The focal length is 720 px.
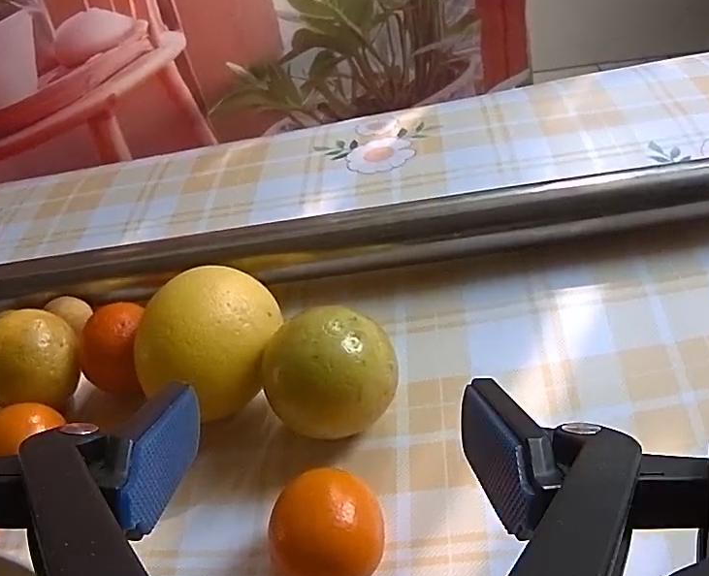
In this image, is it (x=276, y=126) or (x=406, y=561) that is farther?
(x=276, y=126)

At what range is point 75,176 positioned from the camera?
468 mm

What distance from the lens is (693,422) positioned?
0.760ft

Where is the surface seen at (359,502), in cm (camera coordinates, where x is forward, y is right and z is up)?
(21.0, 0.2, -6.4)

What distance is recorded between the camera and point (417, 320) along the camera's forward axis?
0.981ft

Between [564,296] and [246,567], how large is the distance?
0.16 meters

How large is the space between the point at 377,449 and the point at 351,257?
0.09m

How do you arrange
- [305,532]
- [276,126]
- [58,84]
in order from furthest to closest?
[276,126] → [58,84] → [305,532]

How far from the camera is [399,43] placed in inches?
34.11

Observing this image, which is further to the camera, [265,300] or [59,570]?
[265,300]

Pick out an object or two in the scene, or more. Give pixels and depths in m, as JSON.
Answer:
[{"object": "lone mandarin", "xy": [327, 529], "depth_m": 0.204}, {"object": "big yellow citrus", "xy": [209, 340], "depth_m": 0.252}]

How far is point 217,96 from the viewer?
0.79 metres

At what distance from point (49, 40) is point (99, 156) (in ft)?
0.46

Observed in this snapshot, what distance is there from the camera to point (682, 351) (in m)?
0.26

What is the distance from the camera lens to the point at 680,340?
0.26 meters

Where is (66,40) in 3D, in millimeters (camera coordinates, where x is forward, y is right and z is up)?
(649, -286, 242)

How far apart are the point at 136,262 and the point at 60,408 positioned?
3.07 inches

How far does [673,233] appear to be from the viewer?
30.0 cm
